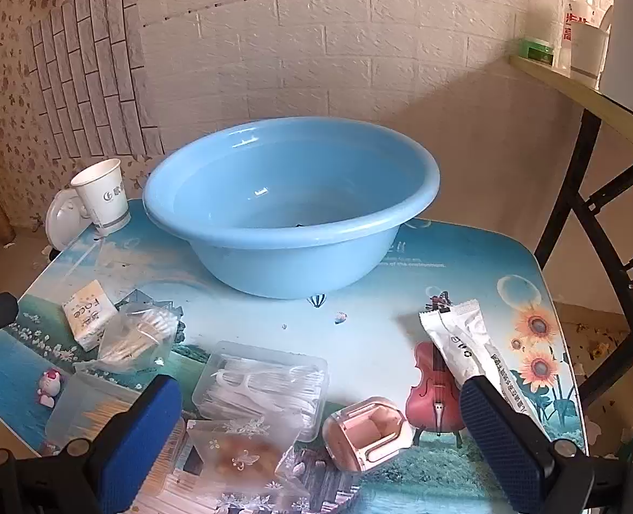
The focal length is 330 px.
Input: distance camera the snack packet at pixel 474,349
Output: about 21.6 centimeters
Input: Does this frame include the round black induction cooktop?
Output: no
